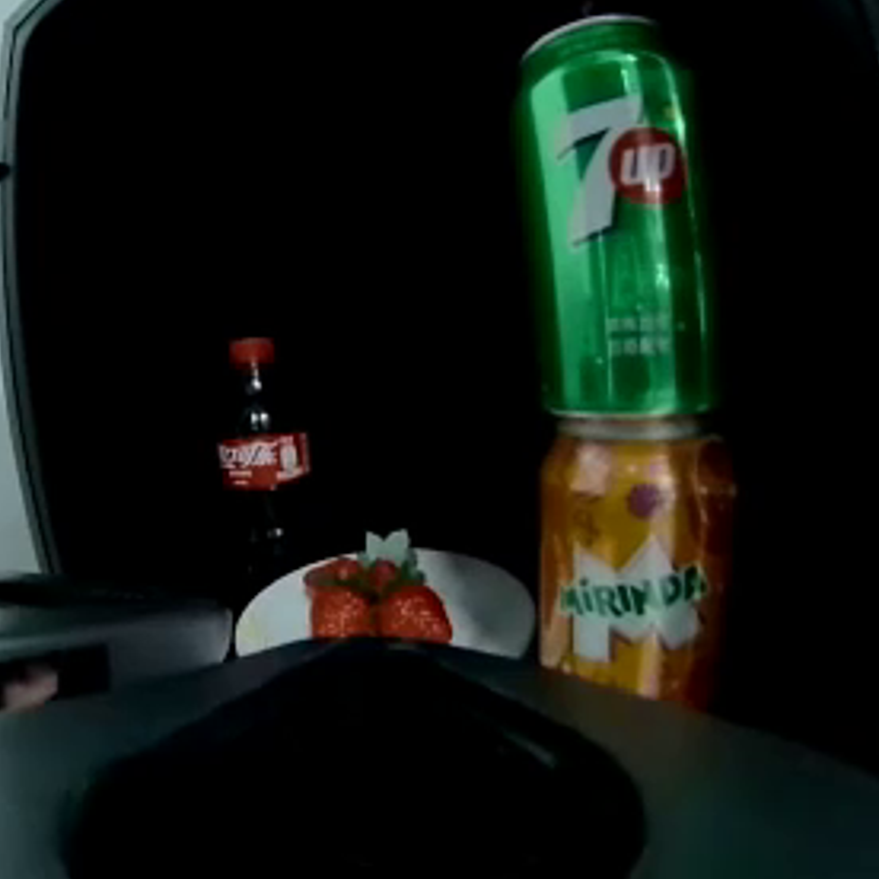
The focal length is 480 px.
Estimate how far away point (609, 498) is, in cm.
11.5
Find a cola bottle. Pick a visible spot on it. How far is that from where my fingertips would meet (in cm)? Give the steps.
Where the fingertips would meet: at (348, 637), depth ~ 10.7 cm
Cola bottle: at (265, 457), depth ~ 28.0 cm
Ahead = object depth - fingertip depth = 28.0 - 10.7 = 17.3 cm
Right of the fingertips ~ -5.9 cm
Down from the fingertips ~ -2.6 cm
Straight-line distance = sqrt(ahead**2 + right**2 + down**2) = sqrt(17.3**2 + (-5.9)**2 + (-2.6)**2) = 18.5 cm
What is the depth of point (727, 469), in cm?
10.8
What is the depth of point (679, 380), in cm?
10.3
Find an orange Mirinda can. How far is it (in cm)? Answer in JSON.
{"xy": [641, 498], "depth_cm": 11.0}
